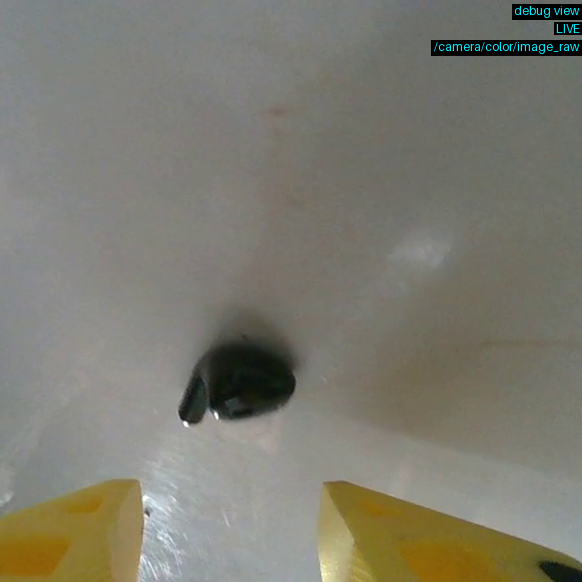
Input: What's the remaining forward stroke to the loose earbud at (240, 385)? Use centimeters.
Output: 1.0
